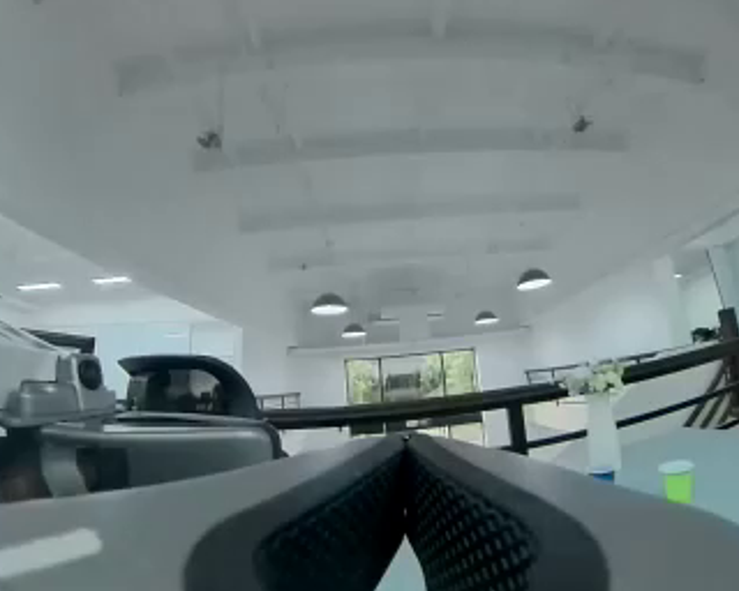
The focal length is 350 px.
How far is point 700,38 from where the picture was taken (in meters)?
1.888

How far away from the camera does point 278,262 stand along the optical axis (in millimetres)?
6098

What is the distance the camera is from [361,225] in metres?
5.332

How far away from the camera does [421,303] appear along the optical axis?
7272 mm

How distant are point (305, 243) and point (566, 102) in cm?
433.5

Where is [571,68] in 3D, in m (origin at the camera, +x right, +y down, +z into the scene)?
(1.795, -2.060, 2.456)

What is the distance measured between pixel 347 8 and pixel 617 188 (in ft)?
14.325

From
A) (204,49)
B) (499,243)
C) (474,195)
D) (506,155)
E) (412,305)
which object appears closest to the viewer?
(204,49)

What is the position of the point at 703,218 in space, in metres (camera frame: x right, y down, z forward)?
(3.626, -0.794, 2.754)

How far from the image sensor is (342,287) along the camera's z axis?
7.165m

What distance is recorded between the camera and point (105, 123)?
2875 mm

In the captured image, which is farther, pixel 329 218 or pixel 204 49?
pixel 329 218

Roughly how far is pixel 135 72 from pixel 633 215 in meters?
5.977

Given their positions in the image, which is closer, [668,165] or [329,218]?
[668,165]

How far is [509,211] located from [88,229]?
5.635 m

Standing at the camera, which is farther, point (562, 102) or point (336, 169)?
point (336, 169)

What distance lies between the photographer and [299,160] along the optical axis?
379.5cm

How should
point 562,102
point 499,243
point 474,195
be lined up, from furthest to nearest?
point 499,243 > point 474,195 > point 562,102

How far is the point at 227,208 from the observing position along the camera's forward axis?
15.559ft

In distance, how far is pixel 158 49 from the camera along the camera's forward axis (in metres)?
2.272

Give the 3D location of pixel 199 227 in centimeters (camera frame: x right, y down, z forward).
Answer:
(-245.6, -94.5, 478.9)

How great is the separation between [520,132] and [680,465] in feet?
13.323

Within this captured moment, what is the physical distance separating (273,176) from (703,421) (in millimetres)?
5582
